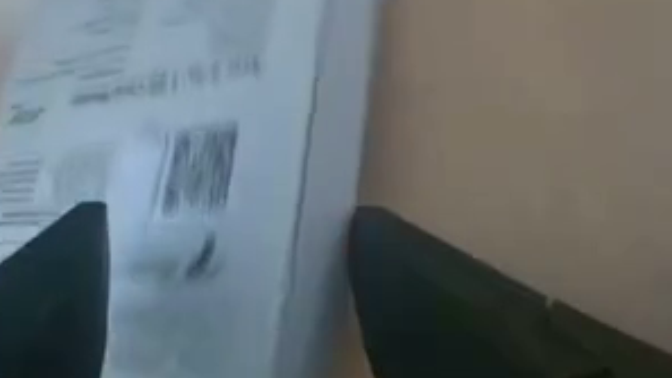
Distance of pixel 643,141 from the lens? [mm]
91
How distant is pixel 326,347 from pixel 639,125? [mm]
46
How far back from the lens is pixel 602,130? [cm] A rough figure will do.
9
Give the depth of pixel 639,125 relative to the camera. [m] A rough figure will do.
0.09
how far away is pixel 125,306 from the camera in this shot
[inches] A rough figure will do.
4
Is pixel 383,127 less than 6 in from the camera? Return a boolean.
True
